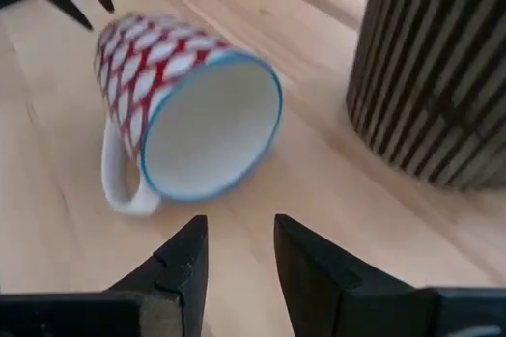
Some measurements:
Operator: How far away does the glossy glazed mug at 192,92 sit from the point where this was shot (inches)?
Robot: 5.6 inches
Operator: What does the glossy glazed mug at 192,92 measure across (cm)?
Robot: 9.1 centimetres
